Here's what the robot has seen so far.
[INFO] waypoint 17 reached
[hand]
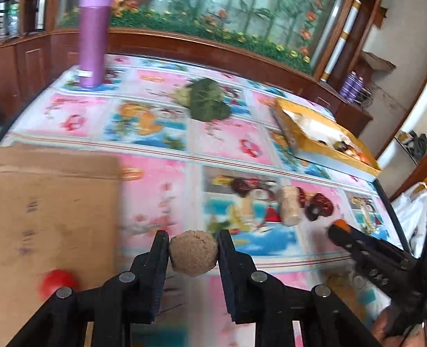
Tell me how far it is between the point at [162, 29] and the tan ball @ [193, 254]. 131.1cm
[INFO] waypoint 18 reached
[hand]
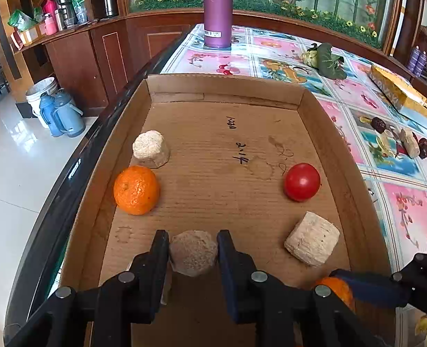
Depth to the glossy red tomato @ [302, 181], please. 15.6cm
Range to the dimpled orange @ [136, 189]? 14.0cm
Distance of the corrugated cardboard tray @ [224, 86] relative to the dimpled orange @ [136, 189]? 17.3cm
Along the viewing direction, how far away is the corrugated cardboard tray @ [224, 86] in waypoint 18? 24.6cm
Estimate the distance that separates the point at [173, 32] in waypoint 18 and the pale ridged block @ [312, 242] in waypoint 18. 139.0cm
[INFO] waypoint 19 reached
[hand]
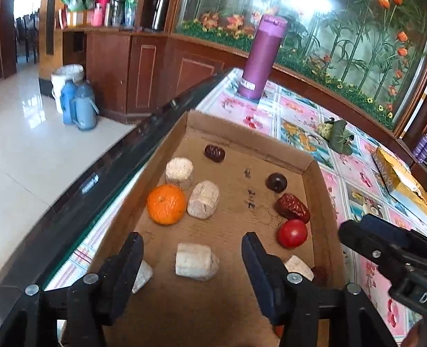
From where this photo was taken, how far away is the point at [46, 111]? 144.0cm
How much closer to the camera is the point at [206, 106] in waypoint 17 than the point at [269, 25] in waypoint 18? 64.9cm
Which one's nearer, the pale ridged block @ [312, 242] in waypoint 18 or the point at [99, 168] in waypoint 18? The pale ridged block @ [312, 242] in waypoint 18
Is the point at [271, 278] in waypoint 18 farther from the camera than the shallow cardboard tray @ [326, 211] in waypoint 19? Nope
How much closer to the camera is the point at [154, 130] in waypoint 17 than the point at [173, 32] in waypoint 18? 79.0cm
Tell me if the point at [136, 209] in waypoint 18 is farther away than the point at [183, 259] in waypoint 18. Yep
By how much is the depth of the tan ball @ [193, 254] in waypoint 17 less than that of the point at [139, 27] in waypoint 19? 107.2cm
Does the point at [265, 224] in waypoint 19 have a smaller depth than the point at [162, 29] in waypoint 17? Yep
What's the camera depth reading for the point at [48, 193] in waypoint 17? 18.3cm
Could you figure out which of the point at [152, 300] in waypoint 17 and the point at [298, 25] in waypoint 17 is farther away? The point at [298, 25] in waypoint 17
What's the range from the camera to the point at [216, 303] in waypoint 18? 11.9cm
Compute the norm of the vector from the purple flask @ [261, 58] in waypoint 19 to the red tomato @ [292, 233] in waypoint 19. 41.0cm
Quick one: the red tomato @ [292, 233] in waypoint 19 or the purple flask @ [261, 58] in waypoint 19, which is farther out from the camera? The purple flask
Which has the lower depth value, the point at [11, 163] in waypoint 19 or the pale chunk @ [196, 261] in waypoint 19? The pale chunk @ [196, 261] in waypoint 19
